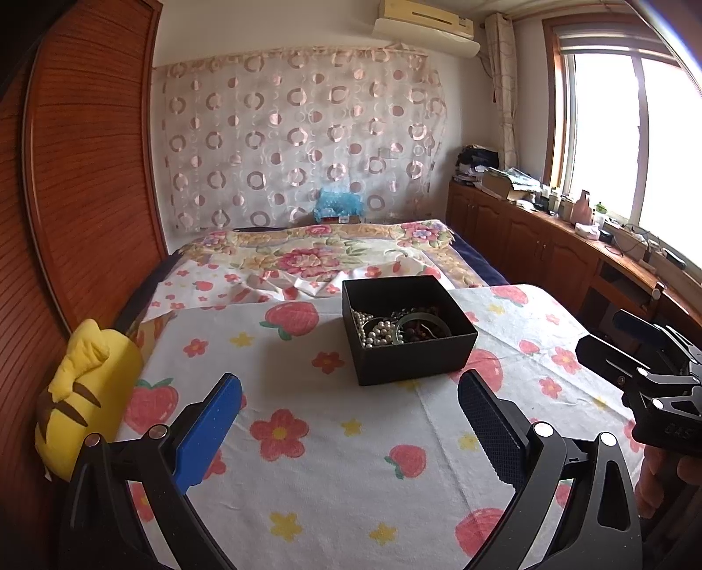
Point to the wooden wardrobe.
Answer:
(88, 176)

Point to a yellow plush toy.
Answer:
(84, 399)

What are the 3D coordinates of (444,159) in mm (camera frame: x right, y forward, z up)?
(798, 1987, 1184)

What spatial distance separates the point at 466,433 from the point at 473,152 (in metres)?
2.232

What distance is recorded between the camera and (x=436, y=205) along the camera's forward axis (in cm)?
220.0

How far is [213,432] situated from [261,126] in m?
2.116

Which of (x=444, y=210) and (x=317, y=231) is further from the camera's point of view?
(x=444, y=210)

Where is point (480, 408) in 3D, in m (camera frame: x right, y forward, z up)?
(0.048, 0.086, -0.041)

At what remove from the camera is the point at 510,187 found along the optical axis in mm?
1426

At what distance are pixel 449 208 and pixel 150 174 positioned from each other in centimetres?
223.4

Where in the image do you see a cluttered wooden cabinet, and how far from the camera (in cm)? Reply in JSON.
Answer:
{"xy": [549, 237], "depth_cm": 118.9}

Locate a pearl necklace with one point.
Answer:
(377, 331)

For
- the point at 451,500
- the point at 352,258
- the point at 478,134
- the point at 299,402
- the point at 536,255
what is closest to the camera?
the point at 451,500

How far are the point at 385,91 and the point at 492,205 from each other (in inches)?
46.80

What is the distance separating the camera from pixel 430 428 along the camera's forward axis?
0.753 feet

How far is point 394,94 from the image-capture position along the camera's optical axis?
163.2 centimetres

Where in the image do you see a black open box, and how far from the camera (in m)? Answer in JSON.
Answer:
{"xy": [413, 358], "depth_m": 0.260}

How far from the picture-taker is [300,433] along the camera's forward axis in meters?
0.224

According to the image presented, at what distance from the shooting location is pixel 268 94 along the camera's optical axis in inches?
58.83

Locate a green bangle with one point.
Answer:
[410,322]

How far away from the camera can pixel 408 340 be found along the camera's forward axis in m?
0.312

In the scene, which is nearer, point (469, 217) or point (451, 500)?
point (451, 500)

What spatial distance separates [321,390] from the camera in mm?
268
